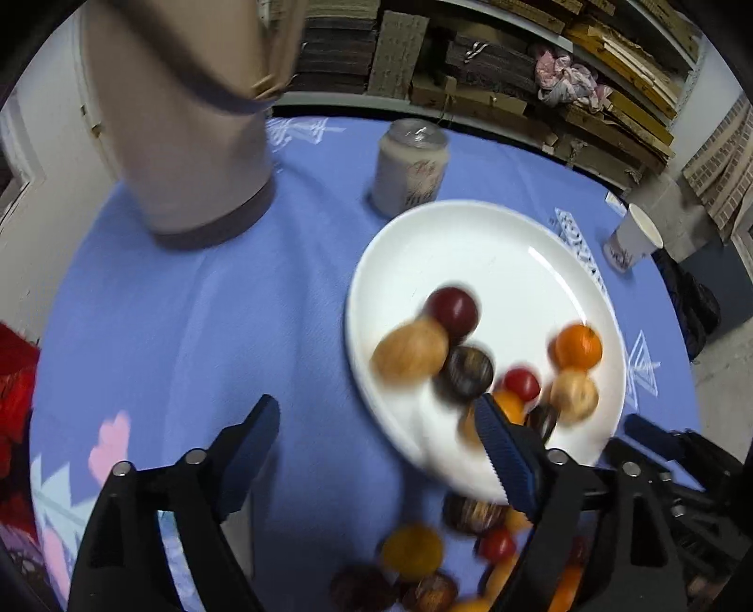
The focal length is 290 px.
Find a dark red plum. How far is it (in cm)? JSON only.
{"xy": [453, 309], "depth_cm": 18.2}
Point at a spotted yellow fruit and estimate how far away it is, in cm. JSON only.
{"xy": [410, 351], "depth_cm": 16.8}
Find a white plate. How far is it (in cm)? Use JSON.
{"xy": [471, 236], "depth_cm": 25.9}
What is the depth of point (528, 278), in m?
0.255
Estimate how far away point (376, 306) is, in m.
0.205
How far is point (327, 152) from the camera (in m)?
0.311
